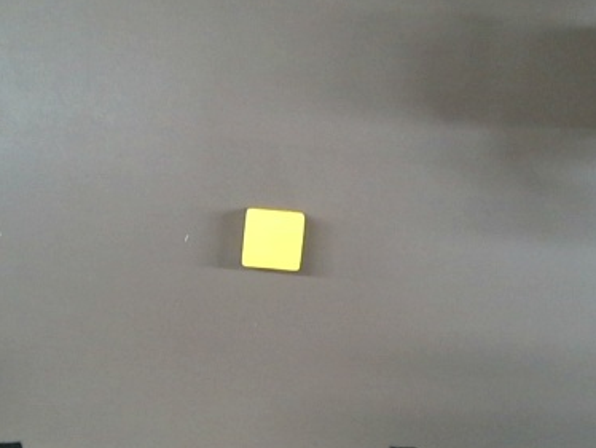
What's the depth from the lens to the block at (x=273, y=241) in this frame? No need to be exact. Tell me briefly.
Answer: It's roughly 52 cm from the lens.
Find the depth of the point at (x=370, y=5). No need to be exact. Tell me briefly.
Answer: The depth is 57 cm.
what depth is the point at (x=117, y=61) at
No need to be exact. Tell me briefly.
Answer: 55 cm, roughly.
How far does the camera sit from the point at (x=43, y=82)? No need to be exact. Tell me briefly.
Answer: Estimated at 55 cm.
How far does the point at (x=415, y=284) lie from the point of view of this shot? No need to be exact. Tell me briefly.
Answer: Roughly 58 cm from the viewpoint.
